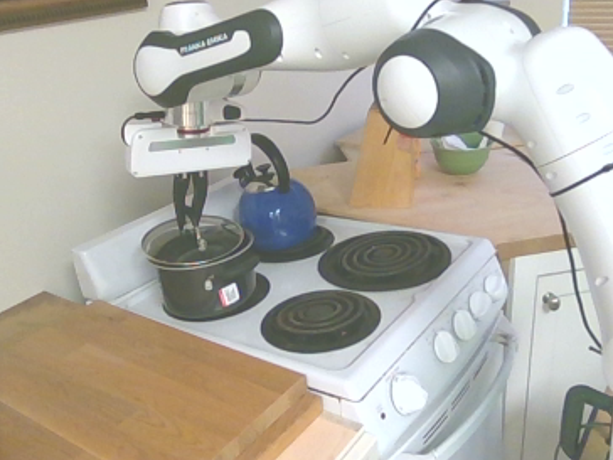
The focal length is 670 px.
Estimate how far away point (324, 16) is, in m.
0.731
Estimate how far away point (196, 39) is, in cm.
81.1
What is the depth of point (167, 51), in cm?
84.2
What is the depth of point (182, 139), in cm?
103.7
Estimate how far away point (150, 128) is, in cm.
100.6
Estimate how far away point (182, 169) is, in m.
1.052
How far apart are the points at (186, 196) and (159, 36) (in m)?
0.293
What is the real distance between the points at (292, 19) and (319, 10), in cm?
3.4
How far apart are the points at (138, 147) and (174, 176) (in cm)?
7.6
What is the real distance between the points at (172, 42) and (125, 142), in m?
0.226
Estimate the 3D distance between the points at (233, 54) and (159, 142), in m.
0.283
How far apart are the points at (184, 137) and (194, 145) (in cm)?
2.3
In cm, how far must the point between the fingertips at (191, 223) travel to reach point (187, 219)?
1.8
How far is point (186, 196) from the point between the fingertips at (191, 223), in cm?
5.4
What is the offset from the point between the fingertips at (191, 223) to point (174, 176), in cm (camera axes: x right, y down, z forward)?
-1.7, -7.3, -5.4
